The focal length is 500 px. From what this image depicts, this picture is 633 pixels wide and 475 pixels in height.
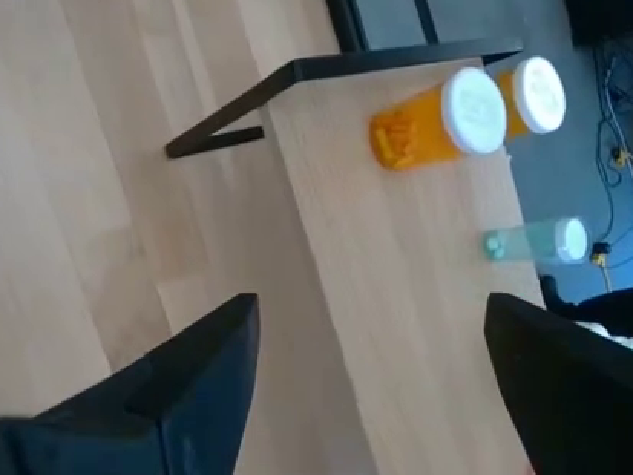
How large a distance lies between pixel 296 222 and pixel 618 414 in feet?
0.711

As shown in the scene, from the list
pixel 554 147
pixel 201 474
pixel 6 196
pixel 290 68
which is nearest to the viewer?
pixel 201 474

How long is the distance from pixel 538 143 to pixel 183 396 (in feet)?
8.064

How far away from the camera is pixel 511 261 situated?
366mm

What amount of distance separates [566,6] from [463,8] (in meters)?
0.885

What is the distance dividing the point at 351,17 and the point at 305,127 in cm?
25.3

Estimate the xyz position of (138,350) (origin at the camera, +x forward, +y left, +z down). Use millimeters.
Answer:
(354, 127, 80)

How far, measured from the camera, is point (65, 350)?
32.8 centimetres

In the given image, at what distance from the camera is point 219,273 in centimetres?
39.4

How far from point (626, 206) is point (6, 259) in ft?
10.014

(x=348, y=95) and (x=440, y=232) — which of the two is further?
(x=440, y=232)

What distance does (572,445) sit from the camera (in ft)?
0.241

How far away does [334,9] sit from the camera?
1.560ft

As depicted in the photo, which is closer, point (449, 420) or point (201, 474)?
point (201, 474)

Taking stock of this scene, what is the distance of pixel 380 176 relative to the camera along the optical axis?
0.305 metres

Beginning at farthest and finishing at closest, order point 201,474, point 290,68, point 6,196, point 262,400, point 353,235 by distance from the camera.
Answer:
point 262,400 → point 6,196 → point 353,235 → point 290,68 → point 201,474

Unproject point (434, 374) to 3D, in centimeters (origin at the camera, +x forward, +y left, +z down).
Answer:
(31.2, -7.5, 8.7)

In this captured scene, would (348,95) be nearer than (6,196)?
Yes

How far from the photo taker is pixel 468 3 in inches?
80.48

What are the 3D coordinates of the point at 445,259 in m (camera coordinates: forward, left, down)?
(0.330, -0.086, 0.015)

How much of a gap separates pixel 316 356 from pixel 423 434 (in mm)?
152

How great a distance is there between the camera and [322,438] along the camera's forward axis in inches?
17.10

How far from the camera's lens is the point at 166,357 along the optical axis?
0.246ft
